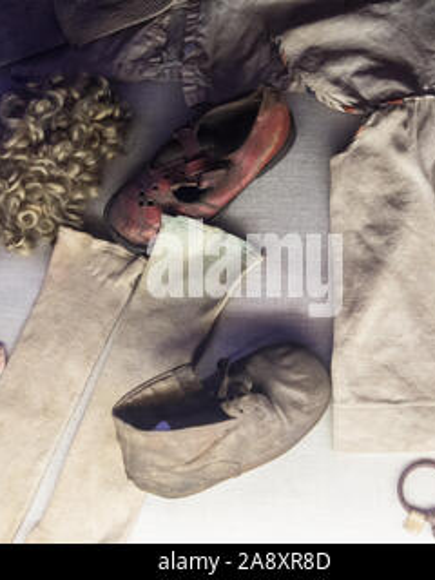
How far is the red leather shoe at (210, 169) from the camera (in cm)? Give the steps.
Opposite edges: (123, 243), (284, 95)
Real span parallel to the image plane ≈ 14.7 cm
Span in the image = √((284 − 123)² + (243 − 95)²) = 219 px
Focal length ≈ 740 px
Distance = focal length × real span / span in the image = 740 × 14.7 / 219 = 49.7 cm
